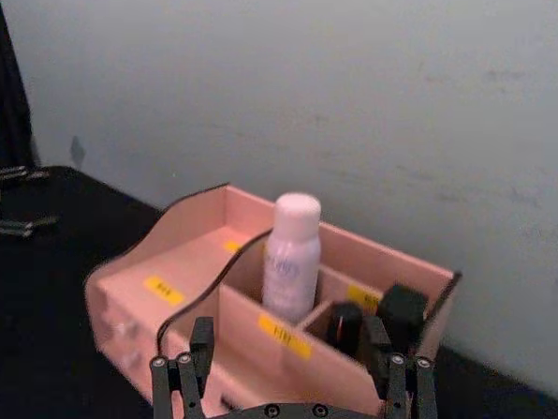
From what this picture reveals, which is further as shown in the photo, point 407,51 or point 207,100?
point 207,100

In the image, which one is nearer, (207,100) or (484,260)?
(484,260)

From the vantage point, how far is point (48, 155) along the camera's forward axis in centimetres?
92.4

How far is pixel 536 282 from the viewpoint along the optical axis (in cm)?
35.5

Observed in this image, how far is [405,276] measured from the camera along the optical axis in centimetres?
32.8

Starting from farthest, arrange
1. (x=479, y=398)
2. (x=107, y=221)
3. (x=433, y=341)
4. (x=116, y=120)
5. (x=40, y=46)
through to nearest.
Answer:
(x=40, y=46) → (x=116, y=120) → (x=107, y=221) → (x=479, y=398) → (x=433, y=341)

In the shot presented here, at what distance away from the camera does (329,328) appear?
28.5 cm

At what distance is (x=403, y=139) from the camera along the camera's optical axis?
0.387 m

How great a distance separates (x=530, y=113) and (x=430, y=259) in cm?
17.3

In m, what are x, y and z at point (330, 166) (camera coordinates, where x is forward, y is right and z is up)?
(0.449, 0.063, 0.052)

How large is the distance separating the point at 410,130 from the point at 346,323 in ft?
0.708

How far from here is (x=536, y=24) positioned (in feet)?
0.974

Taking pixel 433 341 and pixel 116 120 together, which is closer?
pixel 433 341

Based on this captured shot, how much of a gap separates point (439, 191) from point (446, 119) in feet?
0.240

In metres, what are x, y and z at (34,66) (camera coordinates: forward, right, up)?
(0.816, -0.554, 0.325)

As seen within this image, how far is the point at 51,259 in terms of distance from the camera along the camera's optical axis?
0.517 meters

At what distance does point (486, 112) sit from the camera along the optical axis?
0.336 m

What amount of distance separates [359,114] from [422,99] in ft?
0.226

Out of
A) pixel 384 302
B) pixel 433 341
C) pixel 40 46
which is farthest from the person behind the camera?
pixel 40 46

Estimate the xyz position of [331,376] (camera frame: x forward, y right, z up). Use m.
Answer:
(0.263, 0.038, -0.119)

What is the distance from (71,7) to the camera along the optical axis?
662 millimetres

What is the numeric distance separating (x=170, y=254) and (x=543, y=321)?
15.10 inches

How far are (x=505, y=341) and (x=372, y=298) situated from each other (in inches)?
7.99
